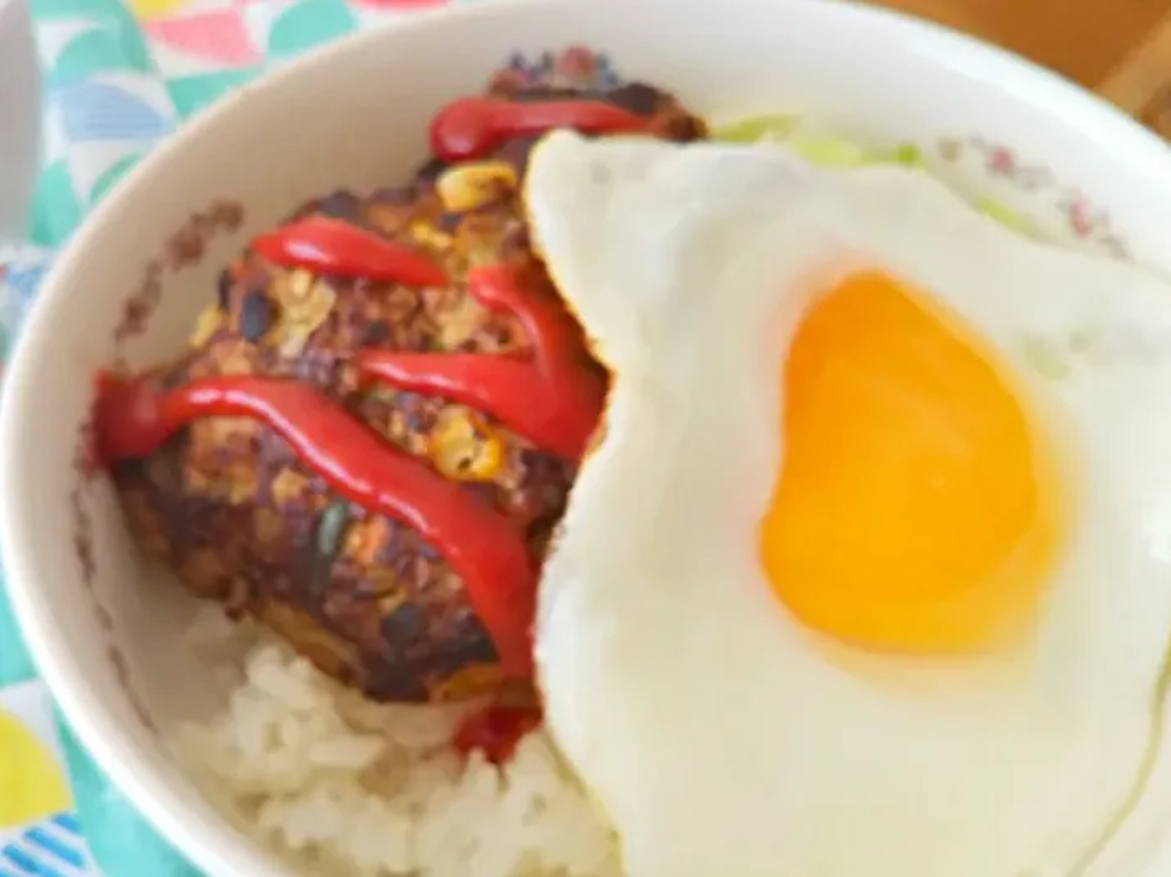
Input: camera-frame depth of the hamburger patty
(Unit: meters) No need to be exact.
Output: Its depth is about 0.30 m.
